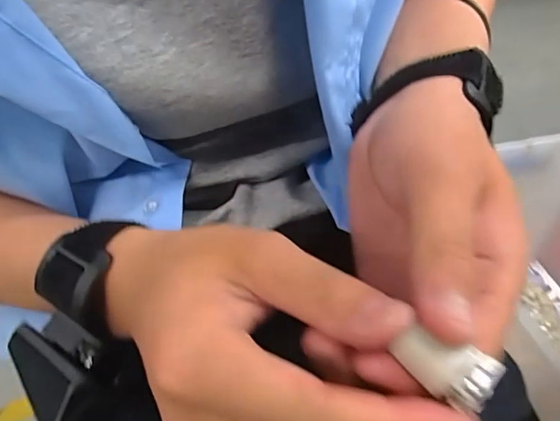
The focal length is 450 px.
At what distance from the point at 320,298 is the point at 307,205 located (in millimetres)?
162

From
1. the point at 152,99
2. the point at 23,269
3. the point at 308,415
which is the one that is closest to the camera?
the point at 308,415

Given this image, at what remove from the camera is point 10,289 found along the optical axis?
0.866ft

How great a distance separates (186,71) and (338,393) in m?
0.164

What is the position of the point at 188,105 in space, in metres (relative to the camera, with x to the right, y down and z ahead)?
(-0.045, -0.052, 0.229)

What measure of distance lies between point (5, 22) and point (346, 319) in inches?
6.17

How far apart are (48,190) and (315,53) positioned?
0.164 m

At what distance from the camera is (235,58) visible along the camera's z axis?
0.229 metres

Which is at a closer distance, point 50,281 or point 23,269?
point 50,281

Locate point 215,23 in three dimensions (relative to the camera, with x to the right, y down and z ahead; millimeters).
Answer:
(-30, -87, 216)

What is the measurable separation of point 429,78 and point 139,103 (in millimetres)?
136

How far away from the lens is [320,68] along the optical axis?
0.215 m

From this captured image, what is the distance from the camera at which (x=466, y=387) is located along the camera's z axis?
0.403 feet

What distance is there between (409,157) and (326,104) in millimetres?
83

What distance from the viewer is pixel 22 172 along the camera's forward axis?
0.246 m

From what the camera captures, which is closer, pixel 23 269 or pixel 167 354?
pixel 167 354

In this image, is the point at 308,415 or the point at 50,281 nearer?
the point at 308,415

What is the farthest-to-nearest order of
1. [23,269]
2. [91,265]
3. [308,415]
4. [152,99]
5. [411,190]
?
[23,269]
[152,99]
[91,265]
[411,190]
[308,415]

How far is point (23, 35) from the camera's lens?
0.171 meters

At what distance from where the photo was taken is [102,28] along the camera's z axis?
199 mm

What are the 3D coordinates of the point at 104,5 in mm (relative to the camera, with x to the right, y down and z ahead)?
(-74, -86, 199)

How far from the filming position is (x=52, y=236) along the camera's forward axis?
0.268 m

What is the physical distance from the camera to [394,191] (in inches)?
6.41
